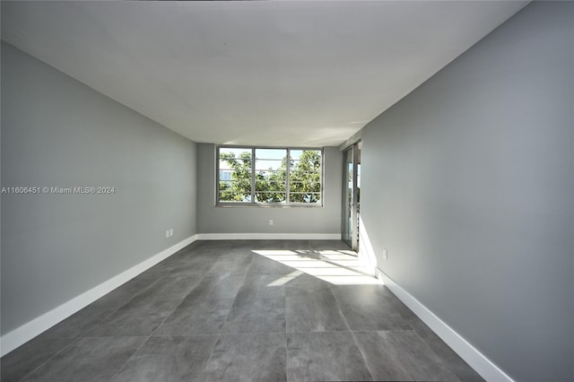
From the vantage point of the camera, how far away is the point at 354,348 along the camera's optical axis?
76.2 inches

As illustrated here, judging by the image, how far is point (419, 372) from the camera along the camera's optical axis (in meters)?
1.68

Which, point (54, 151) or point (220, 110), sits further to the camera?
point (220, 110)

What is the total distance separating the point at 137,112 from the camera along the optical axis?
347 cm

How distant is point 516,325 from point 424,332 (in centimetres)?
88

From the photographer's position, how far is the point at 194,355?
6.04ft

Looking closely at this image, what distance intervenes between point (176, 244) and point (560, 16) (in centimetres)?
556

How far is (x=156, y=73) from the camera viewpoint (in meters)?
2.22

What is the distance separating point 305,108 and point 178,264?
3.28 metres

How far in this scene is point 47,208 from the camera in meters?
2.17

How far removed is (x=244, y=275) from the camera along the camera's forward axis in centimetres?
352

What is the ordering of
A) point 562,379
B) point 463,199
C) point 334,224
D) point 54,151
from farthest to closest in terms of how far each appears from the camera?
point 334,224, point 54,151, point 463,199, point 562,379

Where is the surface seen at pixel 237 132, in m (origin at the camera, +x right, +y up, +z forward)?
(-0.98, 1.15, 4.59)

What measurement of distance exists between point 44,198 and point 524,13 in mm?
3892

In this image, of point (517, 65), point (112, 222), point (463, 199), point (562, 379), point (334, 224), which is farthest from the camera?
point (334, 224)

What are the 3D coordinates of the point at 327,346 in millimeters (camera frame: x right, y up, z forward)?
(341, -1300, 1951)

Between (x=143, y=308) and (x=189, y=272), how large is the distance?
109 cm

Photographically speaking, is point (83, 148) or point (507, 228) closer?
point (507, 228)

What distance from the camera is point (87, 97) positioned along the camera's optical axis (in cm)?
258

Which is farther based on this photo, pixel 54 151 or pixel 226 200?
pixel 226 200

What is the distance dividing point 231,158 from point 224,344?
15.4 ft

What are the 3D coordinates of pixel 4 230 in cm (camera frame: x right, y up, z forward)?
(-221, -31, 183)

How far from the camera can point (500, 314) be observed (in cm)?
154
